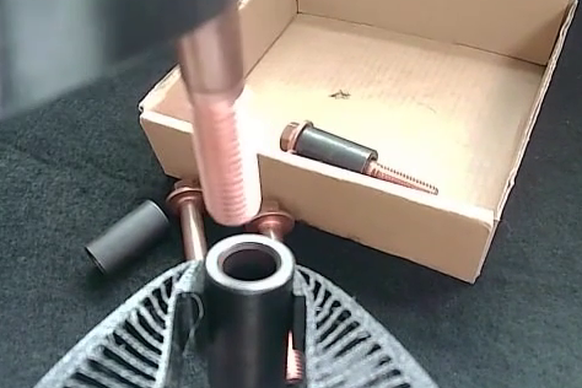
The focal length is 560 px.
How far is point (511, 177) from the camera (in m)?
0.219
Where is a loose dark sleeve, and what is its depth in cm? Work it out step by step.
Location: (128, 238)
Edges: (96, 264), (164, 211)
Span in pixels = √((164 − 96)² + (264 − 211)²) = 86 px
Physical span ≈ 3.8 cm
Distance from the camera = focal length × physical span ÷ span in pixels = 560 × 3.8 ÷ 86 = 24.7 cm
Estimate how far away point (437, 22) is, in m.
0.309
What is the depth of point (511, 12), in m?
0.285
